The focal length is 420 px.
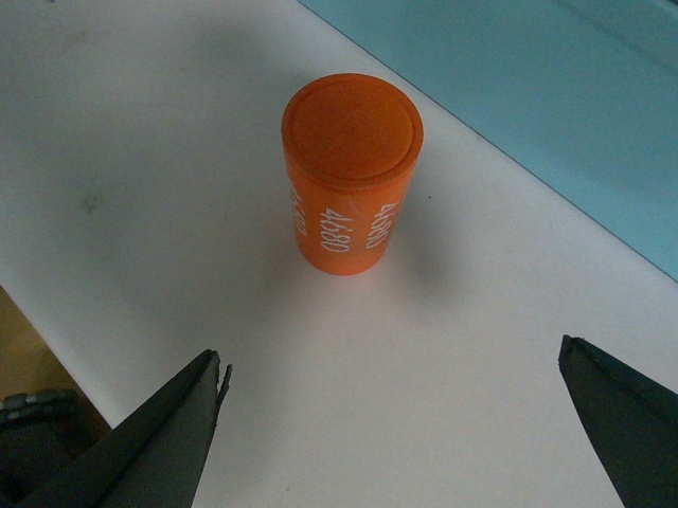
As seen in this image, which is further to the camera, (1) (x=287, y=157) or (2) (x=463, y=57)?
(2) (x=463, y=57)

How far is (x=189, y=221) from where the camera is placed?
20.9 centimetres

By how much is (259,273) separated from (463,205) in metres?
0.111

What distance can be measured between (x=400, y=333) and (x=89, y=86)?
21.8 centimetres

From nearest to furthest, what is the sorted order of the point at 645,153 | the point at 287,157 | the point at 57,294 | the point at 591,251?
the point at 287,157
the point at 645,153
the point at 57,294
the point at 591,251

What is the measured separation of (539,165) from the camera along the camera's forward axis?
216 millimetres

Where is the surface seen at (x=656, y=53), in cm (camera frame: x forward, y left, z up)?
(14.1, -10.7, 6.9)

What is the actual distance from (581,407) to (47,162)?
25.3cm

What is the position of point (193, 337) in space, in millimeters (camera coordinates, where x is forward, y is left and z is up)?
(188, 65, -35)

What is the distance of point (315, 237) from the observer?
16.8 centimetres

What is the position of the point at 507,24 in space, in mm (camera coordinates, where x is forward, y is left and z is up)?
(172, -69, 97)

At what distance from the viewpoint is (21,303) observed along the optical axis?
0.188 metres

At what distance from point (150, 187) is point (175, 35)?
0.106 metres

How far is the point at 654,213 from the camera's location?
188 mm

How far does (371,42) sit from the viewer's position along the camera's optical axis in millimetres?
238

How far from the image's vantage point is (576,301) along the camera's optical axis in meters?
0.206

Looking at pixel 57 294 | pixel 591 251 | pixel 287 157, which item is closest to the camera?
pixel 287 157

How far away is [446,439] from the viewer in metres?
0.179

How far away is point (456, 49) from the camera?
20.0 cm

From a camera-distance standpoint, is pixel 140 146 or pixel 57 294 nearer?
pixel 57 294

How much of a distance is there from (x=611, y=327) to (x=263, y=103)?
216 millimetres

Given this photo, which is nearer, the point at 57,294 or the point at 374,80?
the point at 374,80

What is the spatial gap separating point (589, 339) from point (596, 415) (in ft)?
0.416
